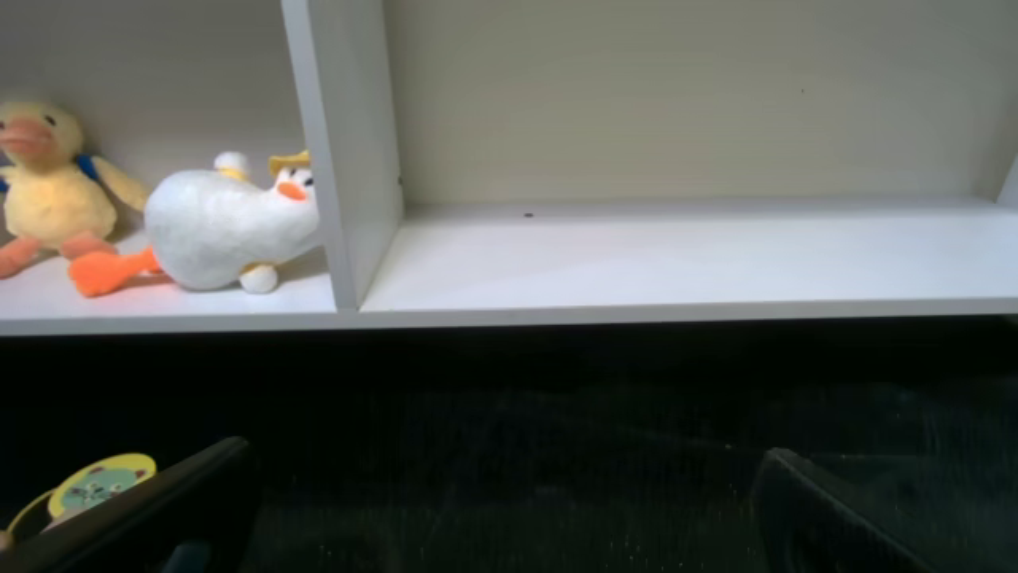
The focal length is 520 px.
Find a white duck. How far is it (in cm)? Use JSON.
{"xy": [239, 231], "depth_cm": 32.0}
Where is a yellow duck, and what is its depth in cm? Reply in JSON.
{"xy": [46, 175], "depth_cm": 37.9}
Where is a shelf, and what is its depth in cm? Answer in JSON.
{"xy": [339, 144], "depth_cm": 29.3}
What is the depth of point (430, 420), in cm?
35.0
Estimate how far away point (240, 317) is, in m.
0.32
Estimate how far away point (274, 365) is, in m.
0.41
